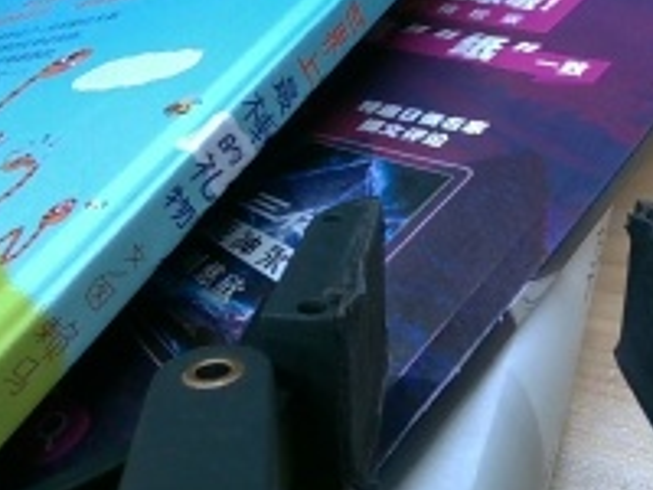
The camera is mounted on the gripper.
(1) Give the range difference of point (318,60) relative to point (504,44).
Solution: approx. -51mm
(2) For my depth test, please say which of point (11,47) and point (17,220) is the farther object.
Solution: point (11,47)
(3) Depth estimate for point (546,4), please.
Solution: approx. 184mm
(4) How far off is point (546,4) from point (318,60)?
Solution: approx. 92mm
